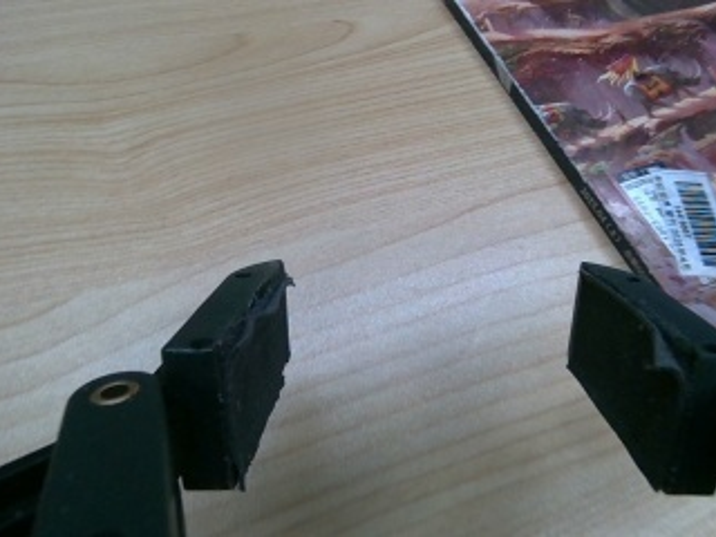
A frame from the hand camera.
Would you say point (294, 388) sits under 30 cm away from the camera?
Yes
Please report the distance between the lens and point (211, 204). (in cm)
14.7 cm
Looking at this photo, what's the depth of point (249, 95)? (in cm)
17.0 cm
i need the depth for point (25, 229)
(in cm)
14.1 cm
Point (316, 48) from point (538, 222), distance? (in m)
0.106 m
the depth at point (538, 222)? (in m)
0.149 m
